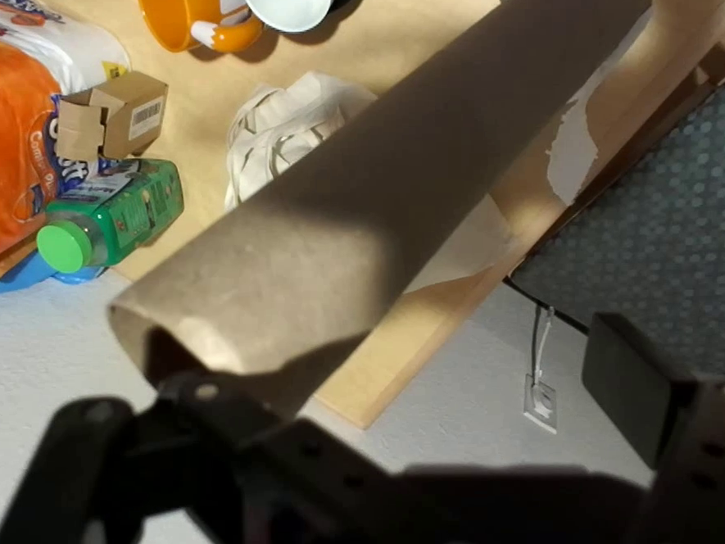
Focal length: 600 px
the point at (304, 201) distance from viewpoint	15.6 cm
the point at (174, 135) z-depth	74.8 cm
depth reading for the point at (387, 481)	8.6 cm
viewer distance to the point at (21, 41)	59.7 cm
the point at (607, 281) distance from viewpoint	104.2 cm
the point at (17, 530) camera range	7.8 cm
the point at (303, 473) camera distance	8.6 cm
